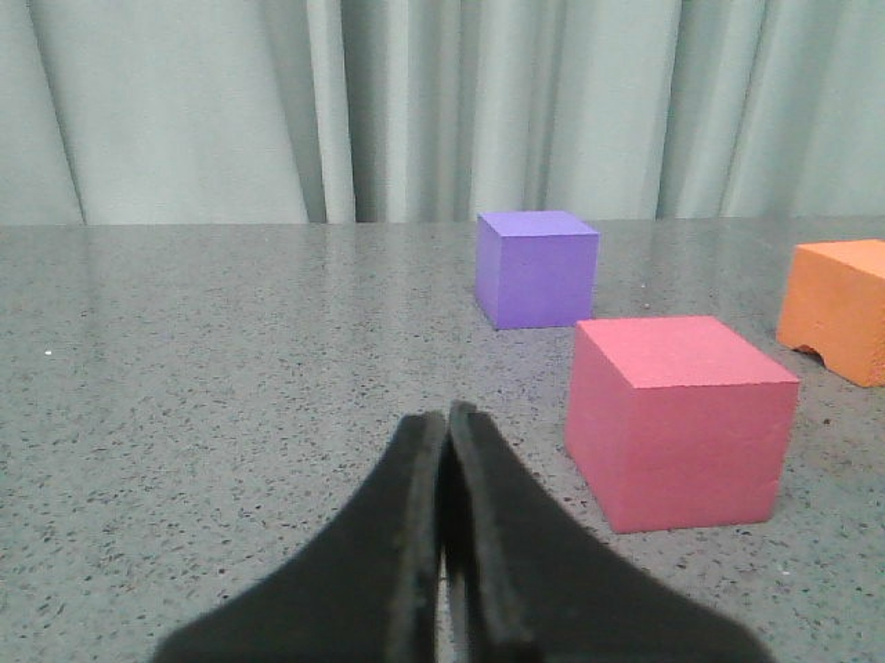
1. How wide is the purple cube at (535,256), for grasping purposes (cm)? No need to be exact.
8
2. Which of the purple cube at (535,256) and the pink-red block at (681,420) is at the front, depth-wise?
pink-red block
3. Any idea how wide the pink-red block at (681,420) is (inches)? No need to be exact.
3
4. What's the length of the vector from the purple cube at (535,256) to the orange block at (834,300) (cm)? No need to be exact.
16
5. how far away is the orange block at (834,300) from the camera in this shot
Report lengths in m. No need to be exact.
0.36
